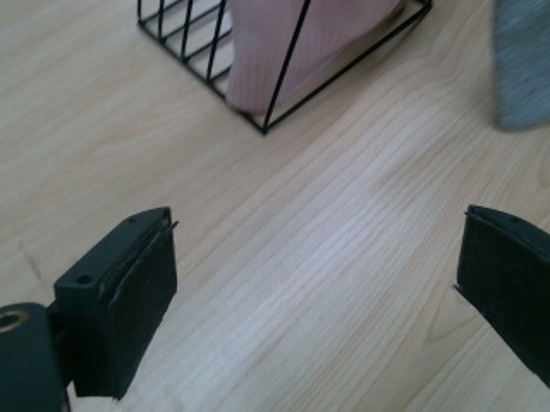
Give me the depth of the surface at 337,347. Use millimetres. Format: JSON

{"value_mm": 197}

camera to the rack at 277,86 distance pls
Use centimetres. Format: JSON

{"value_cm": 23.3}

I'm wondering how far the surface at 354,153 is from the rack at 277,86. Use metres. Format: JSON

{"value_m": 0.067}

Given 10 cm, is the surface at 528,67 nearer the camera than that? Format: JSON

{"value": false}

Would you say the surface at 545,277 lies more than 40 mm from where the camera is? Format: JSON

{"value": true}

